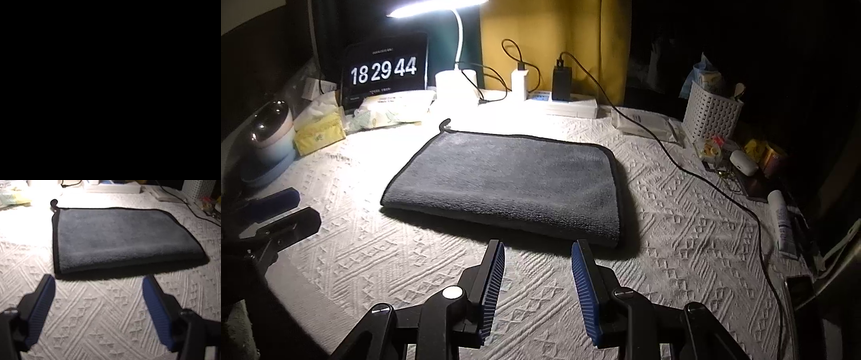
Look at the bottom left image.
| distance from camera to point <101, 335> (inches) | 8.2 |
| point <97, 330> depth value (inches) | 8.4 |
| Distance (point <170, 291>, the grey towel at <124, 237>) (inches) | 5.3 |
| estimated 3D distance, point <97, 330> to point <132, 306> (inches) | 2.5 |
| measured distance point <17, 295> to point <205, 289> (inches) | 12.1 |
